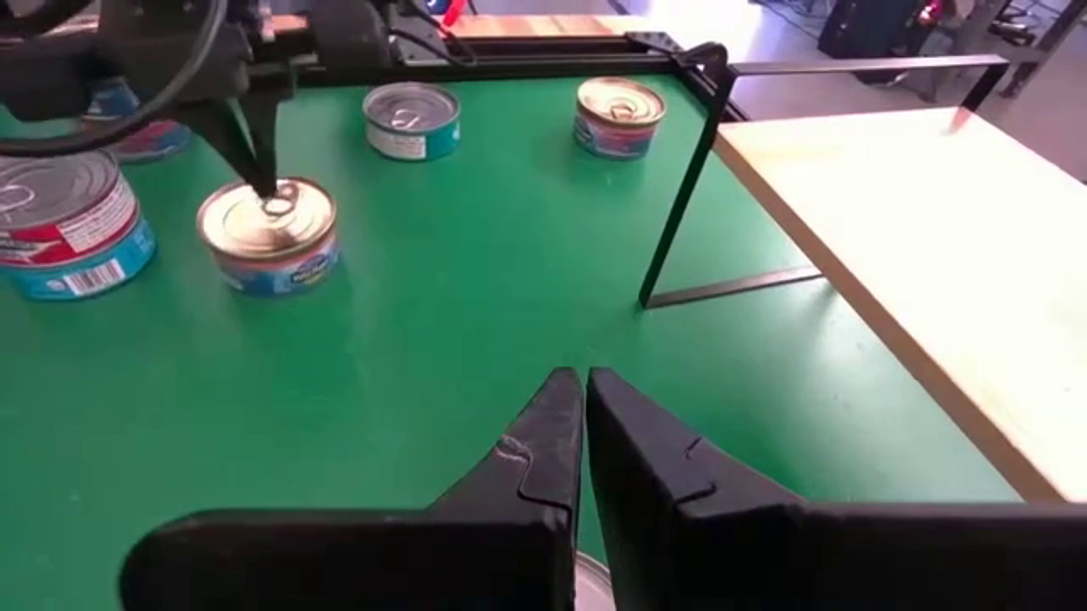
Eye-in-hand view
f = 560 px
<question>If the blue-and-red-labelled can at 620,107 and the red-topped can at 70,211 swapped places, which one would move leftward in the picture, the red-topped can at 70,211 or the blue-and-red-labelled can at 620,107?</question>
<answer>the blue-and-red-labelled can</answer>
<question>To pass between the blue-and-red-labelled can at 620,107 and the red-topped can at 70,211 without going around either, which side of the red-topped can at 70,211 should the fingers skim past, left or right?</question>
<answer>right</answer>
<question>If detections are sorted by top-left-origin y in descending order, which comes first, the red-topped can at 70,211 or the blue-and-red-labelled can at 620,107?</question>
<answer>the red-topped can</answer>
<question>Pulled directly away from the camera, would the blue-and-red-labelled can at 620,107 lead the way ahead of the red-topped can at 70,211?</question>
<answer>yes</answer>
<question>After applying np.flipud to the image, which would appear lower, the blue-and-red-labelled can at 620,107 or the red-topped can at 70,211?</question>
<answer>the blue-and-red-labelled can</answer>
